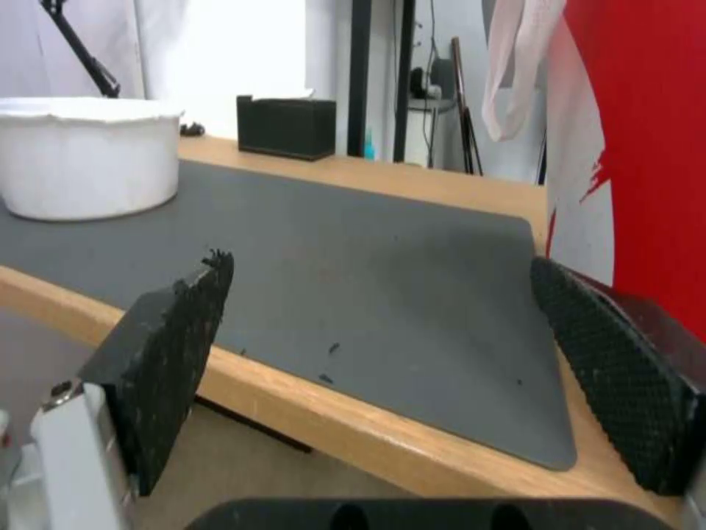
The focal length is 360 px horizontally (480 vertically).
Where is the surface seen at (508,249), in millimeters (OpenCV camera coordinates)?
(190, -15, 436)

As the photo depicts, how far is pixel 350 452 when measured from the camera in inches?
8.73

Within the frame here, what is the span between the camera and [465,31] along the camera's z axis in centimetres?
282.3

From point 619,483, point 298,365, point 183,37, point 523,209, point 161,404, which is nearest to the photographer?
point 161,404

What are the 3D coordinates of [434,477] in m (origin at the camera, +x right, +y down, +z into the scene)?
(0.045, 0.088, 0.198)

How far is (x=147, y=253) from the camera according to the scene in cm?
39.6

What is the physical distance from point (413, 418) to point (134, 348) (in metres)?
0.170

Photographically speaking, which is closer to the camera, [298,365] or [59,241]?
[298,365]

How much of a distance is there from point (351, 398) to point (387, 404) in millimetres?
23

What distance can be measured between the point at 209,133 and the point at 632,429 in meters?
1.134

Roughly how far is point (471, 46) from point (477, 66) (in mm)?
125

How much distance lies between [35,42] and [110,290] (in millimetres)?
1204

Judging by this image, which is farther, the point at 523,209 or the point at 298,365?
the point at 523,209

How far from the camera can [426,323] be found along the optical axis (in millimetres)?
303

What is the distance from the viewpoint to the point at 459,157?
3036 millimetres

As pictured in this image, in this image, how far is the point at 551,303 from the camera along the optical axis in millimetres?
117

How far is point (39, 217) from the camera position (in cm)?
44.2

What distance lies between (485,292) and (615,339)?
0.268 meters

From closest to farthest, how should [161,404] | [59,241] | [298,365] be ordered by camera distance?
[161,404]
[298,365]
[59,241]

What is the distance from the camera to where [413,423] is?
0.214m

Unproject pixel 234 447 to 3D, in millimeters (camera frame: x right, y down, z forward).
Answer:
(-435, 501, 1314)

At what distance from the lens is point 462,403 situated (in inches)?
8.99

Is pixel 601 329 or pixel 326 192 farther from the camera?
pixel 326 192
